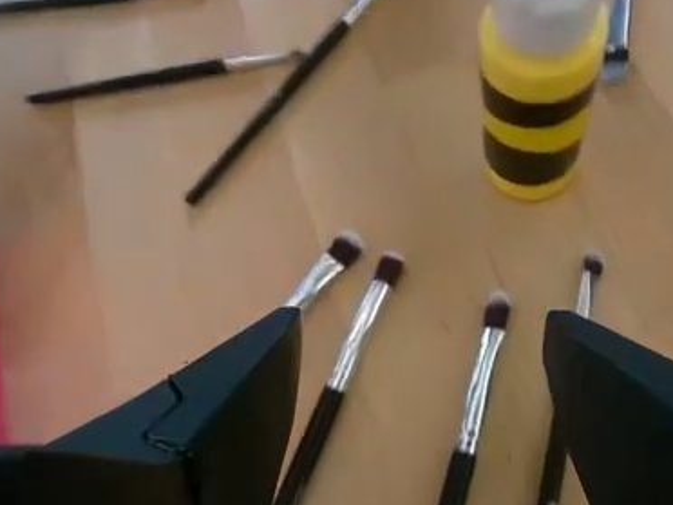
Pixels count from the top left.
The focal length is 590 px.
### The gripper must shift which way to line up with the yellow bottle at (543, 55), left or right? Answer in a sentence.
I'm going with right.

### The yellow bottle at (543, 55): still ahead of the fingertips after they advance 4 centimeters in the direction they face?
yes

